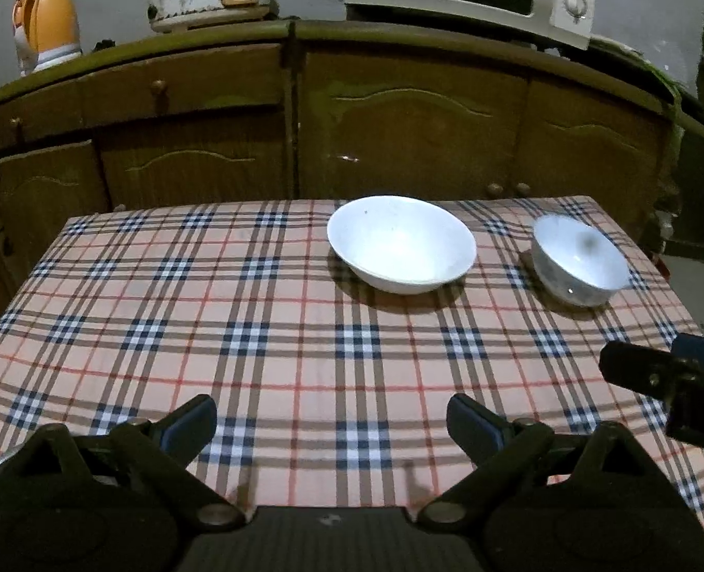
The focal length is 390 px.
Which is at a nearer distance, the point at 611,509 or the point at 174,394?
the point at 611,509

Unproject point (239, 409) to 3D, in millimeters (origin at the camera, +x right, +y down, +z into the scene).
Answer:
(-87, 95, 280)

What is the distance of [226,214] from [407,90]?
339 millimetres

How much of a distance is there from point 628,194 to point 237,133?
774mm

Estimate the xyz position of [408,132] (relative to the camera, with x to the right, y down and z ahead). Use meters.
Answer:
(0.094, -0.253, 0.599)

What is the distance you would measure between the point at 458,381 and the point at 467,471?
0.08 metres

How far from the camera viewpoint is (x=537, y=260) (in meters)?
0.38

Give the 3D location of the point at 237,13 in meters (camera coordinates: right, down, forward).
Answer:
(-0.215, -0.539, 0.595)

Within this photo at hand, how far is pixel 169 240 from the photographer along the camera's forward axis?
44.3 cm

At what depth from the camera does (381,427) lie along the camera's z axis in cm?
27.7

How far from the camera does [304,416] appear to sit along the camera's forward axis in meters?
0.28

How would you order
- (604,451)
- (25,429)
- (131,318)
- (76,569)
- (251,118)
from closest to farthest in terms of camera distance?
1. (76,569)
2. (604,451)
3. (25,429)
4. (131,318)
5. (251,118)

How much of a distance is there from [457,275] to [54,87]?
738 mm

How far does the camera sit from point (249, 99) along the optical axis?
0.54m

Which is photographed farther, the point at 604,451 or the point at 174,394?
the point at 174,394

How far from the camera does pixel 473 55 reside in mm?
511

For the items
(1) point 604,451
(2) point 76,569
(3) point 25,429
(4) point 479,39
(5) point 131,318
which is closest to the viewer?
(2) point 76,569

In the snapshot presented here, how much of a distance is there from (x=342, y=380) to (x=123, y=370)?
0.20 m

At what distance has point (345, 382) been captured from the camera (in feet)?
1.01

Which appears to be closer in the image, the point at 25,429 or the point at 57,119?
the point at 25,429

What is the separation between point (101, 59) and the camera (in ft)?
1.56

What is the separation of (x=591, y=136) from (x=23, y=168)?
1135mm

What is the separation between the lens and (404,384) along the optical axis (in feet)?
1.01
